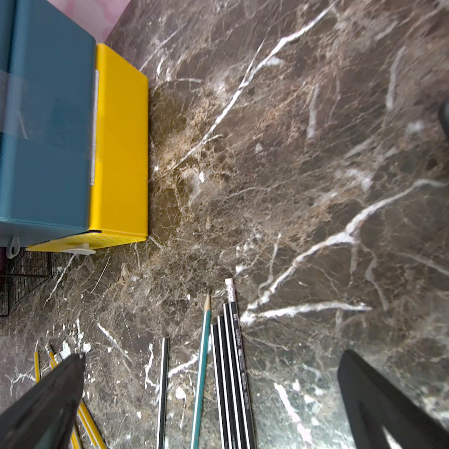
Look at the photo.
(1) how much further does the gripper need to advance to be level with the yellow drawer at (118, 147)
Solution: roughly 8.9 inches
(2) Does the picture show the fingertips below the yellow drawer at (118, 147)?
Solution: yes
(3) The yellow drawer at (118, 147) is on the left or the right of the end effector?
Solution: left
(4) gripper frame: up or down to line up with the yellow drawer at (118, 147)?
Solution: up
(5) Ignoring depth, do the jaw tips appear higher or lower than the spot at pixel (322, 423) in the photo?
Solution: higher
